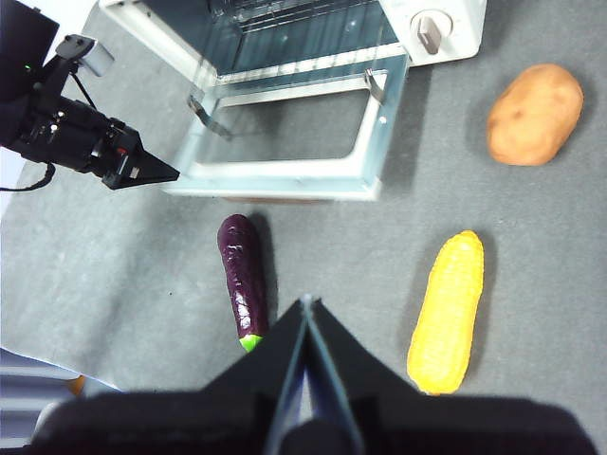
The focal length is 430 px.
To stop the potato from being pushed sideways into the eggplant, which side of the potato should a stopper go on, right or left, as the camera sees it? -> left
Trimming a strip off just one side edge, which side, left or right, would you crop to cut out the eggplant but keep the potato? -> left
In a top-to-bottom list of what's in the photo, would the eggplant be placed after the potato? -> yes
